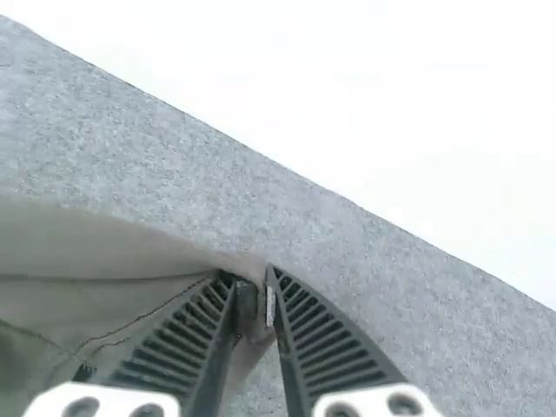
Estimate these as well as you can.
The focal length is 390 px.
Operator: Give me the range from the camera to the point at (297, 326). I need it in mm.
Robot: Roughly 102 millimeters.
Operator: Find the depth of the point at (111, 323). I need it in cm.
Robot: Roughly 29.4 centimeters.
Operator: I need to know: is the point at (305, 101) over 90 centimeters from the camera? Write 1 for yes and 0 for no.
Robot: 0
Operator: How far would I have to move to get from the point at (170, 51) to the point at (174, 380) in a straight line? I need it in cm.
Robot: Roughly 41.9 centimeters.
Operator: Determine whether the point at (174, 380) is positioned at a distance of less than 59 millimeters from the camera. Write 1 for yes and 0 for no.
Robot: 0
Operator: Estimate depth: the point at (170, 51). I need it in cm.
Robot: Roughly 43.0 centimeters.
